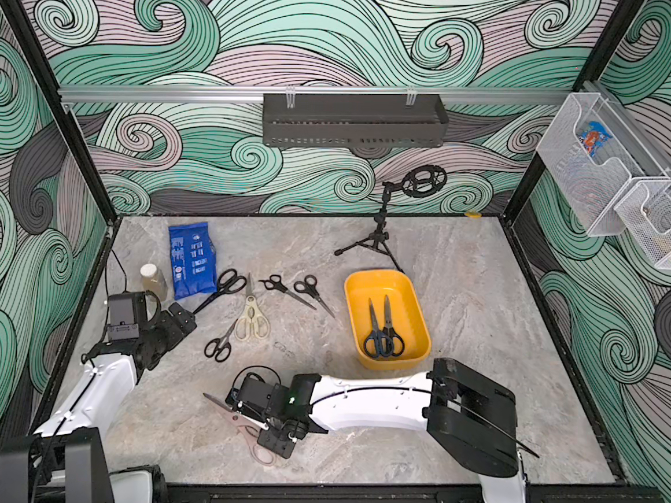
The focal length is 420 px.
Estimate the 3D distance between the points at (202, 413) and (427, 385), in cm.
54.0
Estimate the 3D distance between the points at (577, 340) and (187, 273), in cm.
95.7
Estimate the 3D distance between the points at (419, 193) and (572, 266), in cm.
43.5
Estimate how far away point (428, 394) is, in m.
0.488
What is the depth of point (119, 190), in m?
1.212
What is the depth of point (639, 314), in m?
0.825
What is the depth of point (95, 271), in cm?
116.8
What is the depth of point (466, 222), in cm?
123.1
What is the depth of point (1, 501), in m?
0.406
